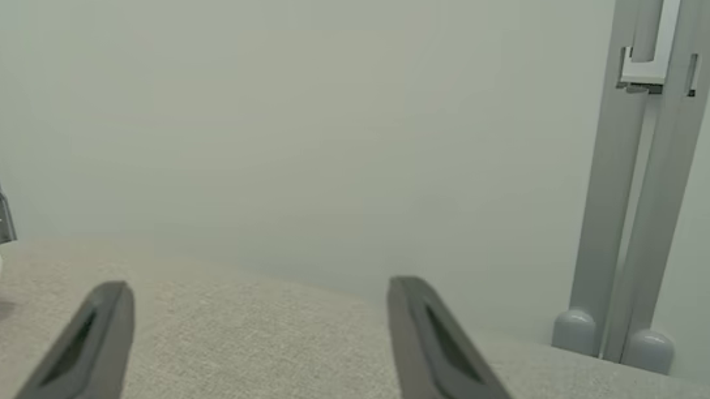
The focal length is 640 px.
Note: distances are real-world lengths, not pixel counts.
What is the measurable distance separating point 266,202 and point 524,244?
0.319 m

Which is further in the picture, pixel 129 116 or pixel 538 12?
pixel 129 116

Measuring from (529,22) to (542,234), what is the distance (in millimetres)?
208

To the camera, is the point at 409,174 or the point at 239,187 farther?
the point at 239,187

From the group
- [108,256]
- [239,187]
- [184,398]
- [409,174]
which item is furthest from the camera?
[239,187]

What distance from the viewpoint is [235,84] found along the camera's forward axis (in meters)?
0.804

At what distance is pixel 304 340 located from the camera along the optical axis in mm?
411

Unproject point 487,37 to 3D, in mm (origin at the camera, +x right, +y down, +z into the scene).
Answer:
(123, -154, 659)

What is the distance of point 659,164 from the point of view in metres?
0.627

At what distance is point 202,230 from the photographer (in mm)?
908

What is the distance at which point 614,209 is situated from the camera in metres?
0.660

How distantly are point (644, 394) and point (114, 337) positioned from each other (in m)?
0.359

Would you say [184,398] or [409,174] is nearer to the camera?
[184,398]

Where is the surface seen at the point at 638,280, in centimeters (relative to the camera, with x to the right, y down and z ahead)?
(26.8, 8.0, 66.8)

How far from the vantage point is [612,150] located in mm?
644

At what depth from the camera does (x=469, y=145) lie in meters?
0.700

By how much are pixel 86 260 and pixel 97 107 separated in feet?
1.519

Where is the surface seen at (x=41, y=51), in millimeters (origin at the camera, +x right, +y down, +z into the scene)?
(-482, -232, 946)

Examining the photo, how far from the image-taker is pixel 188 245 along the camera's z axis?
927 mm

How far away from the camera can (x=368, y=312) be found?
47.3 cm

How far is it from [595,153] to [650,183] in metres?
0.053

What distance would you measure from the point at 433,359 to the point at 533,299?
66.1cm

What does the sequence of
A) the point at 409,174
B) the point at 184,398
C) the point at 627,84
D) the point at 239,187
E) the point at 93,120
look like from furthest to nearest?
1. the point at 93,120
2. the point at 239,187
3. the point at 409,174
4. the point at 627,84
5. the point at 184,398
